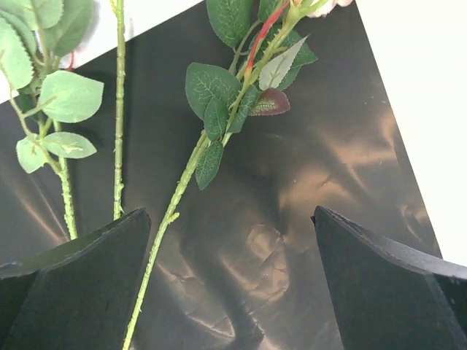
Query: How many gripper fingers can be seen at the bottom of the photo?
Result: Two gripper fingers can be seen.
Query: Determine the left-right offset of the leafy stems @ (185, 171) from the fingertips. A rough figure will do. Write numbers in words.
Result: Left by three centimetres.
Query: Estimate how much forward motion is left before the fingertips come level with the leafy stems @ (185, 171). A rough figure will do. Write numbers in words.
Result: Five centimetres.
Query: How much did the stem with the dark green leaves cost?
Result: The photo can't show what the stem cost, so I can't tell.
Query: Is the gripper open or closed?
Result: The gripper is open, with a wide gap between its fingers.
